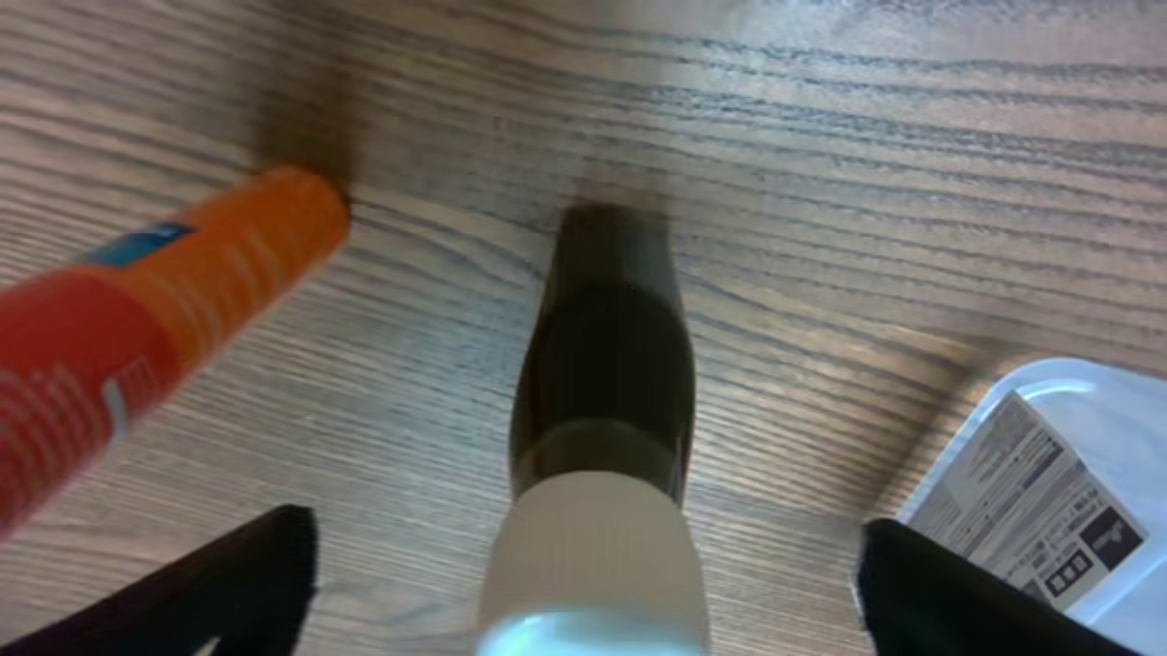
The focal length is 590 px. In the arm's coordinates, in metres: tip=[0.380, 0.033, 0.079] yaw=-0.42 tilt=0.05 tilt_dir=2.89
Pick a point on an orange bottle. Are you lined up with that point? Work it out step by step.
Orange bottle: pixel (115, 325)
Where the gripper would land: (598, 314)
Offset right in the picture ≈ -0.072 m
Offset up in the picture ≈ 0.032 m
Picture right, in the arm's axes = (cos(yaw), sin(yaw)) = (cos(-0.42), sin(-0.42)) = (0.913, -0.408)
Picture up, in the arm's axes = (-sin(yaw), cos(yaw)) = (0.408, 0.913)
Move = offset right × picture right + offset up × picture up = -0.072 × (0.913, -0.408) + 0.032 × (0.408, 0.913) = (-0.053, 0.059) m
Target = tip + move = (0.380, 0.033) + (-0.053, 0.059) = (0.327, 0.092) m
Distance to move = √((-0.053)² + 0.059²) = 0.079 m
Lined up (within 0.02 m)? 0.079 ≥ 0.02, so no
